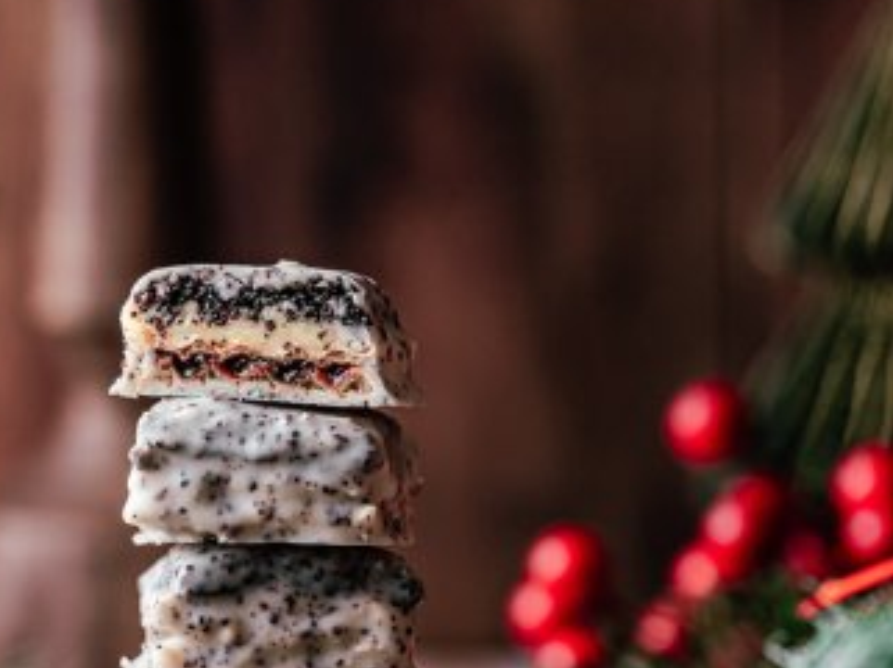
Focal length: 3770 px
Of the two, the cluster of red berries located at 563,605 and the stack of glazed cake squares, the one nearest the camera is the stack of glazed cake squares.
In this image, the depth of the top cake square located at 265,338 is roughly 49.1 centimeters.
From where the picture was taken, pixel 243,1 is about 92.5 centimeters away.
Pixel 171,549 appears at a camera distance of 50.5 centimeters.
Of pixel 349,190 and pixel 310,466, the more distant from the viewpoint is pixel 349,190.
